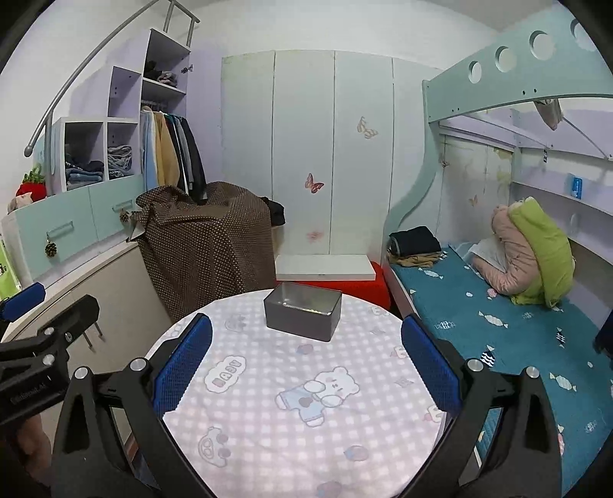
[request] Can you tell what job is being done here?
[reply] It isn't clear, but the open gripper is facing a round table with a metallic-looking box on it, perhaps to handle that box.
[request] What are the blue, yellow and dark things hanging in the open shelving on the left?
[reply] Hanging clothes
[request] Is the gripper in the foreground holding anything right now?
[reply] No, its blue-padded jaws are open with nothing between them that they grip.
[request] Farther one, the white board at (326, 274) or the teal sheet at (498, 307)?
[reply] white board
